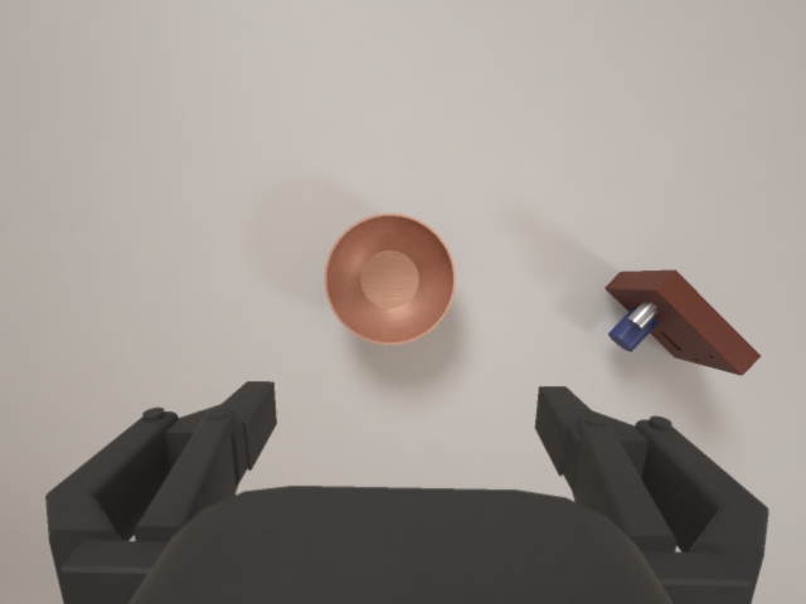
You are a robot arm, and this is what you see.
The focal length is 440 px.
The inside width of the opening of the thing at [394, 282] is 3.8 inches.
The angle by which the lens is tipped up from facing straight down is 4 degrees.
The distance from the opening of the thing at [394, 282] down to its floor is 1.7 inches.
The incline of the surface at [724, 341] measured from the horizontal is 0 degrees.
